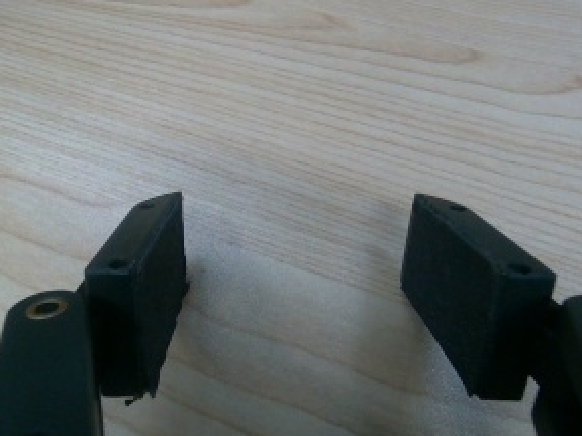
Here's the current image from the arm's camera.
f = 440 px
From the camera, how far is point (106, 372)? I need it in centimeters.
Estimated at 6.8 centimeters.
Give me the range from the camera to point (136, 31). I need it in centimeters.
Somewhere near 15.1 centimeters.
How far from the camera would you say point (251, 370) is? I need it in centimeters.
It's 10.0 centimeters away.
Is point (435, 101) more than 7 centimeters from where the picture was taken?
Yes.
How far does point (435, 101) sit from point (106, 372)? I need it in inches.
The distance is about 4.8 inches.
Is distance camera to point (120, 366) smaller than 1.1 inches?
No.
